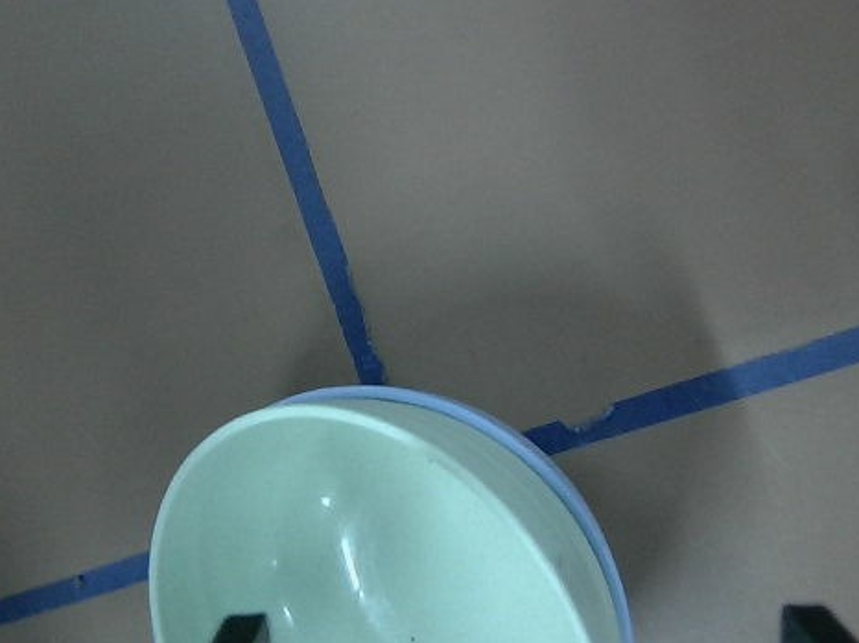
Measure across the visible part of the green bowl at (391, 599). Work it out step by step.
Physical span ~ 13.1 cm
Edge pixels: (150, 575), (618, 575)
Span in the image = 618 - 150 = 468 px
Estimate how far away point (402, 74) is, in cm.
26.9
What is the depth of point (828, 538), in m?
0.25
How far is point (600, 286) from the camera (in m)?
0.26
